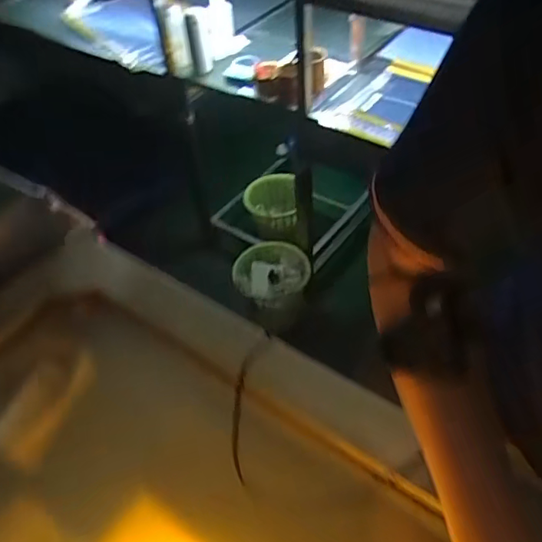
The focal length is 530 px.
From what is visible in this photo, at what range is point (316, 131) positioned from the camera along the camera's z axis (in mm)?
1452

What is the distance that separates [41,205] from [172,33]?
3.100 feet

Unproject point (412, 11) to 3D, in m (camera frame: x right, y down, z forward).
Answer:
(0.331, -0.606, 1.235)

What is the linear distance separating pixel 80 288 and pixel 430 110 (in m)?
0.610

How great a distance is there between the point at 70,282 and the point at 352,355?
1.242 metres

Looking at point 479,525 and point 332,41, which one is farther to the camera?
point 332,41

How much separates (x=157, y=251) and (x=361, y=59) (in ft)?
3.343

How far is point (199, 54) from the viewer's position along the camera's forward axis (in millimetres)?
1652

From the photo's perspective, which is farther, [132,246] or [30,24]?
[30,24]

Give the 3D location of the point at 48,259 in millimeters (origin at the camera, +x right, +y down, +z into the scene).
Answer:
(-332, -17, 790)

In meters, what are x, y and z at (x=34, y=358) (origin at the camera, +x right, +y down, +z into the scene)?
(-0.368, 0.137, 0.821)

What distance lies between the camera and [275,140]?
6.942 ft

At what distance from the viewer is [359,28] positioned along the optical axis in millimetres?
1502

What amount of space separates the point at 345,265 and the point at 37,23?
5.680 feet

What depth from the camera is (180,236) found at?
206.6 centimetres

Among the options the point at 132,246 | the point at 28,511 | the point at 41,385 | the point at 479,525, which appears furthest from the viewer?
the point at 132,246

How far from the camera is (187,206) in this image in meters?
2.027

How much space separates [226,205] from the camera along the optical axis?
6.998 feet

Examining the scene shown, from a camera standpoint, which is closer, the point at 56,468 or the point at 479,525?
the point at 479,525

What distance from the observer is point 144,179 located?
186.1 centimetres

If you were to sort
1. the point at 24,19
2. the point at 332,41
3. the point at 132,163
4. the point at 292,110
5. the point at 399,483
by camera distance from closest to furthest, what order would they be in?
the point at 399,483, the point at 292,110, the point at 332,41, the point at 132,163, the point at 24,19

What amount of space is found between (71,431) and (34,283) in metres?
0.226

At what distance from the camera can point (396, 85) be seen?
1.454 m
